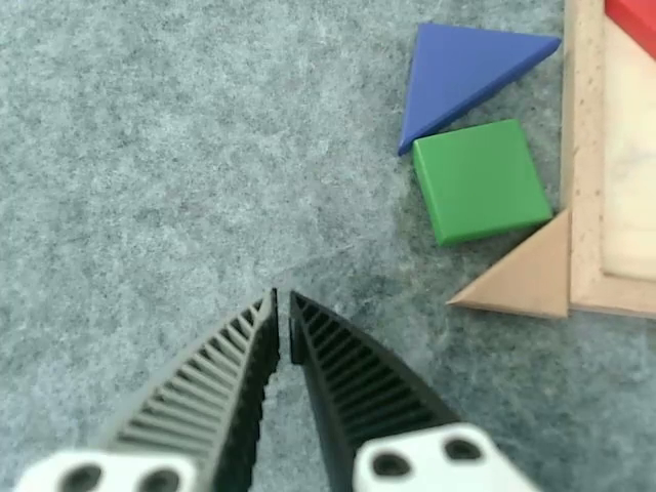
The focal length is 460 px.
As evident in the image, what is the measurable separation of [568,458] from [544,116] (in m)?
0.110

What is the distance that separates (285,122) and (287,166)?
0.65 inches

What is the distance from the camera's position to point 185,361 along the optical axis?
9.9 cm

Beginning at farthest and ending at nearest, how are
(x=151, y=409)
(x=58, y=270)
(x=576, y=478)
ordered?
(x=58, y=270), (x=576, y=478), (x=151, y=409)

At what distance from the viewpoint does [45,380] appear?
5.82 inches

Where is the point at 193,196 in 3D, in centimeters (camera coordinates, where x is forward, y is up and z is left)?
(16.0, 1.7, 4.6)

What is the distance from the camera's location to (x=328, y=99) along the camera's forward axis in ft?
0.543

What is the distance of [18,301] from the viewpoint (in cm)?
15.4

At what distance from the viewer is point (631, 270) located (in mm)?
146

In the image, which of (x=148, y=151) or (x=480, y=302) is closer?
(x=480, y=302)

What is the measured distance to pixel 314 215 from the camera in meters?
0.157

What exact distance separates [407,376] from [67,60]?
168 millimetres

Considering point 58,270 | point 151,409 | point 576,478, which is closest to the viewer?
point 151,409

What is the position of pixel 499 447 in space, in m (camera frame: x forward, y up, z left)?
(0.138, -0.060, -0.051)

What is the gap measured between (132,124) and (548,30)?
15.3 centimetres

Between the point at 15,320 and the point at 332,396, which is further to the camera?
the point at 15,320

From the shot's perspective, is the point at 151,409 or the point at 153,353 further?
the point at 153,353

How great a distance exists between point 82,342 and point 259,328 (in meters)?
0.075

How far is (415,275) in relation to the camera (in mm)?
150

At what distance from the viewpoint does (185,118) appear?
16.6 centimetres

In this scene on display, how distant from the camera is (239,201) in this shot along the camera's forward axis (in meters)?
0.159

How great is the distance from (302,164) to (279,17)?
59mm

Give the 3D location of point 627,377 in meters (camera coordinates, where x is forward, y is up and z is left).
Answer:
(0.141, -0.041, -0.091)
